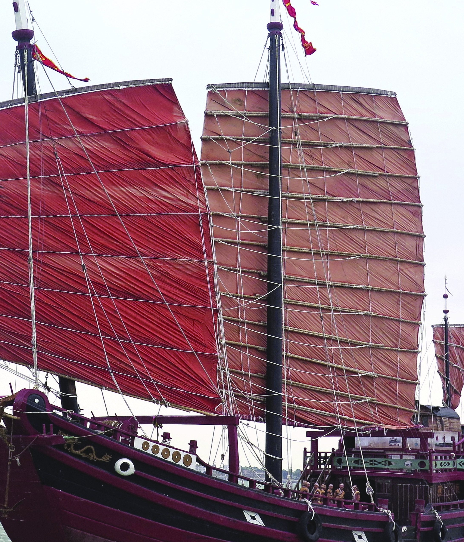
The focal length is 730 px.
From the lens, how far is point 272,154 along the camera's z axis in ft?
60.0

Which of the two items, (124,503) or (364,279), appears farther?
(364,279)

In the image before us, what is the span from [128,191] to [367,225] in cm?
818

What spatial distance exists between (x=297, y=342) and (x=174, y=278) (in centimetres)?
551

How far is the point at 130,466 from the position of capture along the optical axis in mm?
11694

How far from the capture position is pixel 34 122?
1466 centimetres

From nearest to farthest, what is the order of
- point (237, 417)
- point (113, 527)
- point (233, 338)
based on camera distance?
point (113, 527), point (237, 417), point (233, 338)

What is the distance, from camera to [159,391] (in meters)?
14.5

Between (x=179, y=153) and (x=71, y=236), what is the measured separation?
2.77m

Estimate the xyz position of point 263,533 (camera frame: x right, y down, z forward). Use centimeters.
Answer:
(56, 471, 1293)

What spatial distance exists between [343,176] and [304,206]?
158 cm

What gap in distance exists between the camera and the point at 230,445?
1381 centimetres

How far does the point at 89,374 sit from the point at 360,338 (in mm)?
8383

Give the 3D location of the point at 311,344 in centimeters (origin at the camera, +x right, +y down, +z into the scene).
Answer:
(211, 192, 1917)

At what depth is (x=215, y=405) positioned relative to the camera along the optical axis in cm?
1467

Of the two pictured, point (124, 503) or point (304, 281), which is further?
point (304, 281)

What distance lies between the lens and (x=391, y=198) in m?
20.9

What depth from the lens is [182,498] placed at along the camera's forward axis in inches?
479

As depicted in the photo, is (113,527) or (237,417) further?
(237,417)

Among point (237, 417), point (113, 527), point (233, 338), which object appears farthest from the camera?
point (233, 338)

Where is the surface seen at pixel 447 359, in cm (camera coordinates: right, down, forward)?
(1009, 416, 3419)

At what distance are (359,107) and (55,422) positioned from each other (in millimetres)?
13487

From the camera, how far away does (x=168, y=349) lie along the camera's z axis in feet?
47.7
